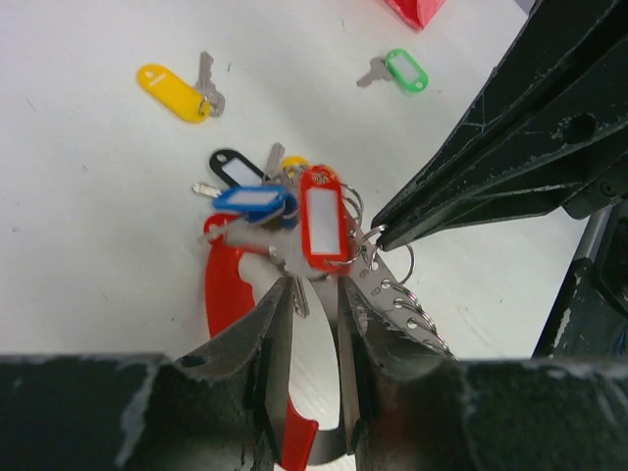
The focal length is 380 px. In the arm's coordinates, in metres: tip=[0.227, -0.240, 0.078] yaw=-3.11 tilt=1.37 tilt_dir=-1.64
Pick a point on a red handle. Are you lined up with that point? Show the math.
Red handle: at (230, 299)
Where the gripper would land if lowered straight down: (262, 324)
Gap right in the image ≈ -0.022 m
Gap up in the image ≈ 0.007 m
Image right, in the arm's axes = (cos(yaw), sin(yaw)) = (cos(-3.11), sin(-3.11)) = (-1.000, -0.032)
Image up, in the arm's axes = (-sin(yaw), cos(yaw)) = (0.032, -1.000)
Move = gap right × image right + gap up × image up = -0.022 × (-1.000, -0.032) + 0.007 × (0.032, -1.000) = (0.022, -0.006) m
Target = tip + move = (0.227, -0.240) + (0.022, -0.006) = (0.249, -0.246) m
Length of the move = √(0.022² + (-0.006)²) = 0.023 m
Lined up (within 0.02 m)? 0.023 ≥ 0.02, so no
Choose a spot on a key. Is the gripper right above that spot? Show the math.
Key: at (206, 87)
Where the gripper would land if lowered straight down: (262, 324)
Gap right in the image ≈ -0.049 m
Gap up in the image ≈ 0.148 m
Image right, in the arm's axes = (cos(yaw), sin(yaw)) = (cos(-3.11), sin(-3.11)) = (-1.000, -0.032)
Image up, in the arm's axes = (-sin(yaw), cos(yaw)) = (0.032, -1.000)
Move = gap right × image right + gap up × image up = -0.049 × (-1.000, -0.032) + 0.148 × (0.032, -1.000) = (0.054, -0.146) m
Target = tip + move = (0.227, -0.240) + (0.054, -0.146) = (0.281, -0.386) m
Length of the move = √(0.054² + (-0.146)²) = 0.156 m
Lined up (within 0.02 m)? 0.156 ≥ 0.02, so no
